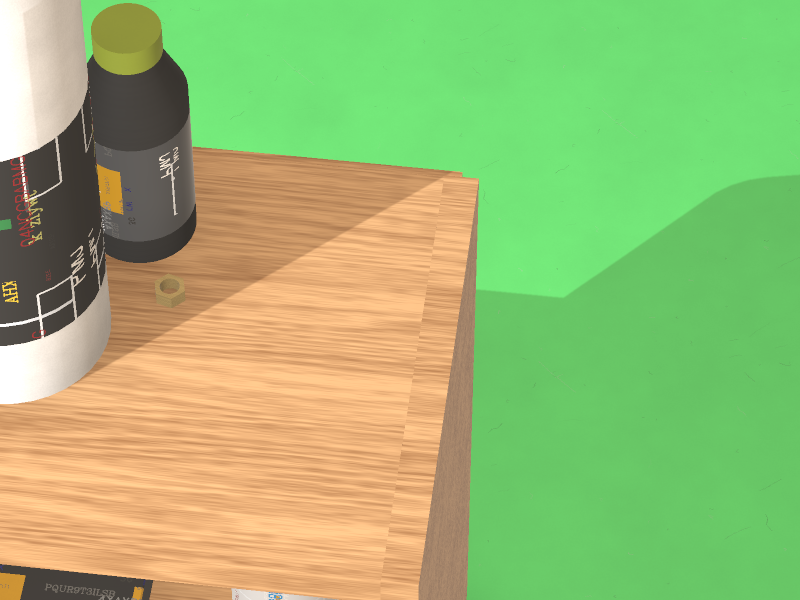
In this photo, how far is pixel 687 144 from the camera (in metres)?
2.063

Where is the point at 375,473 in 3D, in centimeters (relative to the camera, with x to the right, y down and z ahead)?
(-1.0, 7.4, 149.6)

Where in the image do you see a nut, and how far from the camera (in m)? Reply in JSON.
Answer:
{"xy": [167, 284], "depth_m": 1.559}

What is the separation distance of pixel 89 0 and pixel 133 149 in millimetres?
641

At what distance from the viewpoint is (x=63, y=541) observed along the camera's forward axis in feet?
4.831

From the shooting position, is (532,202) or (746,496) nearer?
(746,496)

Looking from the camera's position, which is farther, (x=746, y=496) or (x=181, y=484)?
(x=746, y=496)

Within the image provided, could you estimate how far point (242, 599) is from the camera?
1720 millimetres

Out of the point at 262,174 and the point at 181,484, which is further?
the point at 262,174

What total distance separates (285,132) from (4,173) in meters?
0.670

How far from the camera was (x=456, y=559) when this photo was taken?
172.3 cm

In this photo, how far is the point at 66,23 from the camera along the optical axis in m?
1.375

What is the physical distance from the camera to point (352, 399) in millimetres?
1521

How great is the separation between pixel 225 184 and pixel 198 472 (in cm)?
16.4

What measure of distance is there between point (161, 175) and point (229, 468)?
0.134 meters

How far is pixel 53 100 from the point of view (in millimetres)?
1394

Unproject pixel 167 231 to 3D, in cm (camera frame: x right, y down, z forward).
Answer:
(-10.3, -3.0, 156.0)

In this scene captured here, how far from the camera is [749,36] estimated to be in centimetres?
212.0
